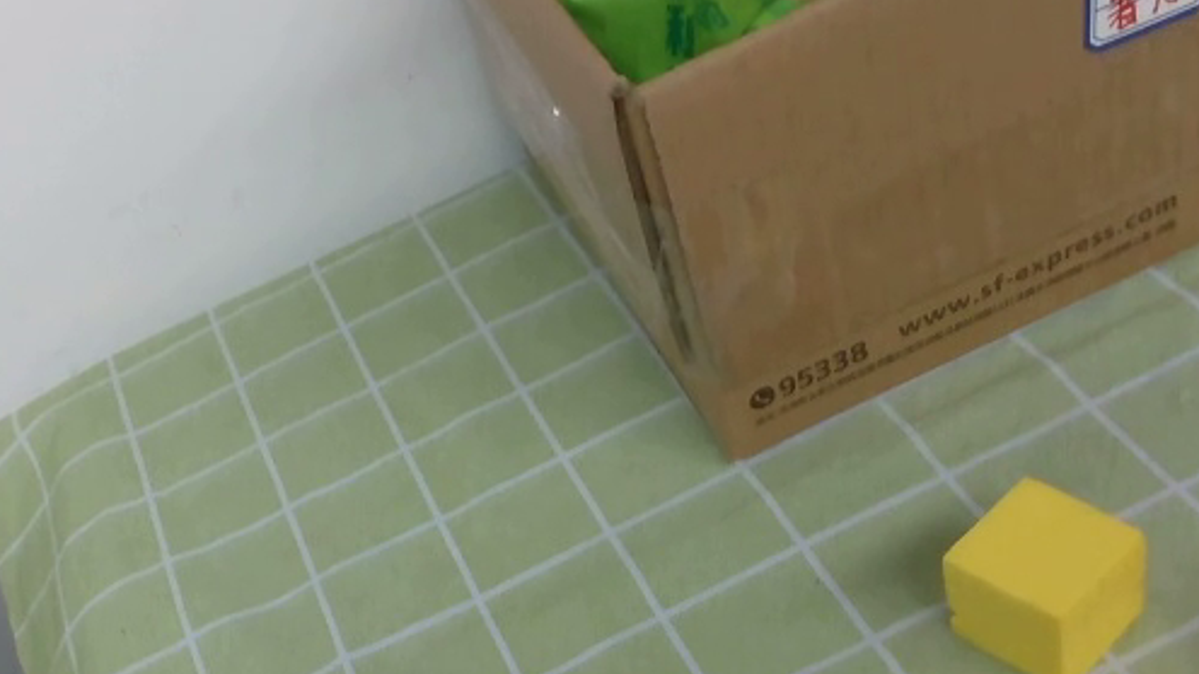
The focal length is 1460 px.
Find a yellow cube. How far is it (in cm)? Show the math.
Location: (1043, 583)
Opposite edges: (964, 535), (1128, 628)
Apparent span = √((1128 - 964)² + (628 - 535)²) = 189 px
True span ≈ 5.1 cm
Distance = focal length · true span / apparent span = 1460 · 5.1 / 189 = 39.4 cm
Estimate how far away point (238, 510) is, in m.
0.554
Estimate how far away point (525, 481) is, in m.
0.516
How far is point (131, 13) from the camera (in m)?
0.558
